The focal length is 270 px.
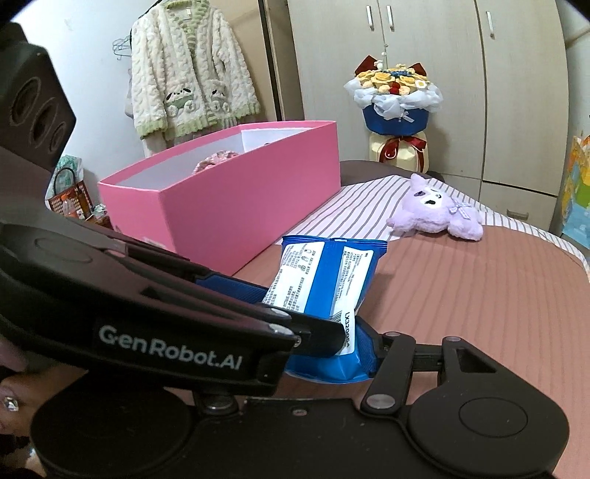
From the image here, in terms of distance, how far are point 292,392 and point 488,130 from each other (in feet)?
3.298

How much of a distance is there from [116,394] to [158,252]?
0.311ft

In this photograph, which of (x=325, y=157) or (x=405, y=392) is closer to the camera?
(x=405, y=392)

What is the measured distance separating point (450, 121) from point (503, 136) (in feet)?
0.674

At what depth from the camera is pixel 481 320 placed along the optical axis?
0.183 metres

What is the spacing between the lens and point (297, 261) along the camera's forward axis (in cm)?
16.6

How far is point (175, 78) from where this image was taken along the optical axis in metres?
0.807

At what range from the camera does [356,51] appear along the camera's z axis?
2.469 ft

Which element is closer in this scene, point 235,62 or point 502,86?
point 502,86

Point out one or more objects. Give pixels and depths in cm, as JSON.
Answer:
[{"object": "knitted cardigan", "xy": [188, 70], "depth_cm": 82.6}, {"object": "flower bouquet", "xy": [395, 100], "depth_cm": 58.5}]

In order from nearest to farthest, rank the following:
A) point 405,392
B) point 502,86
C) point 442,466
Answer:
point 442,466 < point 405,392 < point 502,86

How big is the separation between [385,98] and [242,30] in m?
0.888

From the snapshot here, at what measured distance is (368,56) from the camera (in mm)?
656

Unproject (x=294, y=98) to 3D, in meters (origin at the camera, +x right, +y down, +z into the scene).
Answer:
(-0.020, -0.751, 1.108)

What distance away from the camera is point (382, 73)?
0.601m

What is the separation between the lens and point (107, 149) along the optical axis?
45.59 inches

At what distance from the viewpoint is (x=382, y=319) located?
0.202 m

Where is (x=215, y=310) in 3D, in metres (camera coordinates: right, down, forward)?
(-0.024, 0.014, 0.076)
